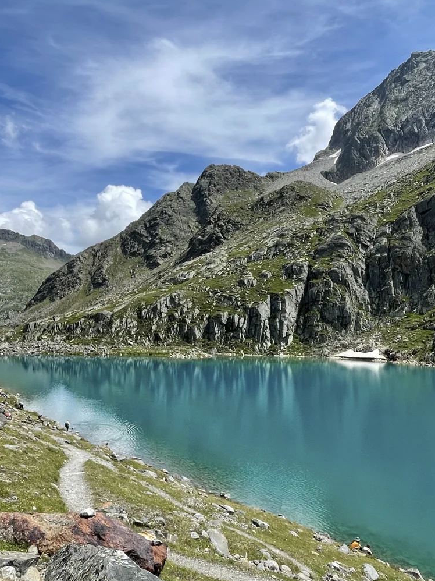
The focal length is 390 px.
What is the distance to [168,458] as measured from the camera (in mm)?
44617

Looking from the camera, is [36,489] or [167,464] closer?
[36,489]

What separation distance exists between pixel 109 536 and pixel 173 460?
33.3 m

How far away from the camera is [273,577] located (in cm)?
1692

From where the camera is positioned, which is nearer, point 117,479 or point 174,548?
point 174,548

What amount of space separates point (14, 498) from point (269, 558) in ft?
43.1

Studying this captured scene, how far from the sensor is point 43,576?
1081 centimetres

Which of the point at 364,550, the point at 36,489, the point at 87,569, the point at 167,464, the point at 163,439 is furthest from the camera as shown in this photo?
the point at 163,439

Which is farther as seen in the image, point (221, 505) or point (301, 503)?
point (301, 503)

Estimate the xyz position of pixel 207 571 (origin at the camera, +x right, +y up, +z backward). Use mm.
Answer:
(-407, -12298, -16146)

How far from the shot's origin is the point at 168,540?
18.4 meters

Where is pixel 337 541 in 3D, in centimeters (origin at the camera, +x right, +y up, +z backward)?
(872, -1832, -2679)

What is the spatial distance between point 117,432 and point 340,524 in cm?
3659

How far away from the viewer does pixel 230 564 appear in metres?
17.3

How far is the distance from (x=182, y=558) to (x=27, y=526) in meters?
7.33

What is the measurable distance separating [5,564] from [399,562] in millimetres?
25000

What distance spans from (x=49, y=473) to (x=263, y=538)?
14647 millimetres

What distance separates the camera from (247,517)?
26037 mm

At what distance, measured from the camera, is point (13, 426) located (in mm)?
36355

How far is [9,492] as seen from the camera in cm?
1918

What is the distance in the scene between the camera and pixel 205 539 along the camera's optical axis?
19.6 metres

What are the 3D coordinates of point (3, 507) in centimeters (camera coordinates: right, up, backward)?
(-962, -988, -1737)

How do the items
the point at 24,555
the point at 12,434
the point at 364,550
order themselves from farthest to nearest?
the point at 12,434 → the point at 364,550 → the point at 24,555
